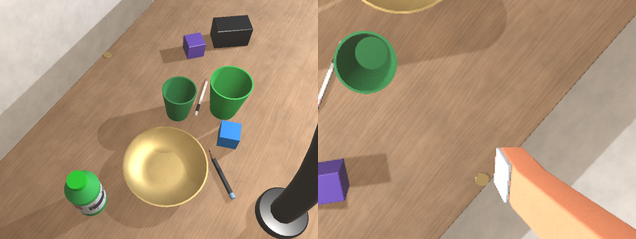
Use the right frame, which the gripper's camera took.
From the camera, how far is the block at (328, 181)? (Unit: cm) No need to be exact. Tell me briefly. The distance from the camera to the block at (328, 181) is 43 centimetres.
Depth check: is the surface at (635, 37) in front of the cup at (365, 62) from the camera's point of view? No
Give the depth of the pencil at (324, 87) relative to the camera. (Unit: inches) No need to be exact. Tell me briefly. Along the camera's viewing axis, the pencil at (324, 87) is 17 inches out.
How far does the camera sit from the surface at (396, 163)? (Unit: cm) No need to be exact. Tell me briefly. In this image, the depth of the surface at (396, 163) is roughly 49 centimetres.
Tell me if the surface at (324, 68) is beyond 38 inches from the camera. No
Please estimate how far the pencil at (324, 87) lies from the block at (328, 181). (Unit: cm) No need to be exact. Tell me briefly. A string stretched from the pencil at (324, 87) to the block at (328, 181) would measure 13 centimetres.
